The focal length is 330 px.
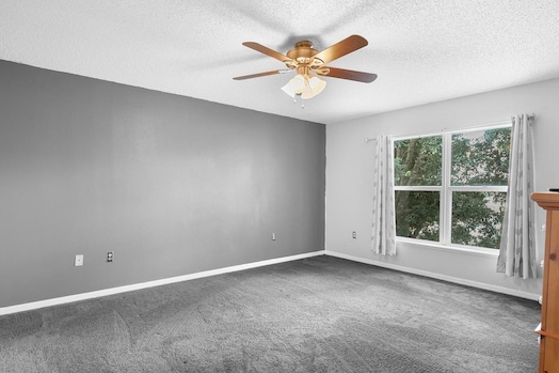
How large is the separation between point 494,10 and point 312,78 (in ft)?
4.11

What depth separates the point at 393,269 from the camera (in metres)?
4.88

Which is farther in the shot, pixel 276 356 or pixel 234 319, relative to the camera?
pixel 234 319

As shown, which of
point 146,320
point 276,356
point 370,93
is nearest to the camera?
point 276,356

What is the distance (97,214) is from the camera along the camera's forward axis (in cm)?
354

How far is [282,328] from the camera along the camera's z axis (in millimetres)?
2782

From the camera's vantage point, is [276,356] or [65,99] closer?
[276,356]

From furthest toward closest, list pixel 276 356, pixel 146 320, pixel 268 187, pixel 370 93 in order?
1. pixel 268 187
2. pixel 370 93
3. pixel 146 320
4. pixel 276 356

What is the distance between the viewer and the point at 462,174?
4408 millimetres

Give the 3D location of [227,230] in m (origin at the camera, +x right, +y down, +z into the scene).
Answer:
(-0.74, 0.63, 4.66)

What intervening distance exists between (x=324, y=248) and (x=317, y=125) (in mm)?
2202

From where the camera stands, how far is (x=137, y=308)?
10.4ft

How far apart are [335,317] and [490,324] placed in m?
1.35

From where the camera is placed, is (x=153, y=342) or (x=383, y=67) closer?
(x=153, y=342)

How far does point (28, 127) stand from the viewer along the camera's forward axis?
313 cm

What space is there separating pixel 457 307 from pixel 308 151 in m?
3.26

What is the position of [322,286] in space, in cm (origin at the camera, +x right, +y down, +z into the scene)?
(52, 123, 401)

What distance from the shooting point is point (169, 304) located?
3.31 metres

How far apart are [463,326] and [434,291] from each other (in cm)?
100

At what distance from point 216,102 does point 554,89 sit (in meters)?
3.88

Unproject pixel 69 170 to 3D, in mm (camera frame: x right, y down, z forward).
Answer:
(-2197, -166, 3366)

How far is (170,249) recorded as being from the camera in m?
4.08

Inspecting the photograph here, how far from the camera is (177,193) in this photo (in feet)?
13.7
